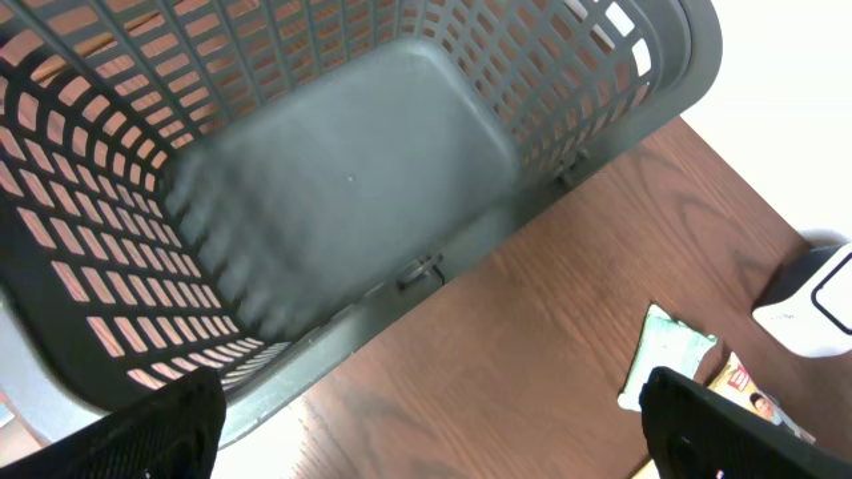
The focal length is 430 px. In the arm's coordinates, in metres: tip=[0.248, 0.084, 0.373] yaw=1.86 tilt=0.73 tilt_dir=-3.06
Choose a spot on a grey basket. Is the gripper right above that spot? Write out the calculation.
Grey basket: at (237, 220)
Spot straight below the gripper: (361, 359)
Gap right in the image: about -0.141 m
Gap up in the image: about 0.145 m
Image right, in the arm's axes = (cos(yaw), sin(yaw)) = (cos(1.86), sin(1.86)) = (-0.285, 0.958)
Image up, in the arm's axes = (-sin(yaw), cos(yaw)) = (-0.958, -0.285)
Move = gap right * image right + gap up * image up = -0.141 * (-0.285, 0.958) + 0.145 * (-0.958, -0.285) = (-0.099, -0.176) m
New position = tip + move = (0.248, 0.084) + (-0.099, -0.176) = (0.149, -0.092) m
Length of the move = sqrt((-0.099)^2 + (-0.176)^2) = 0.202 m
Lined up (within 0.02 m)? 0.202 >= 0.02, so no
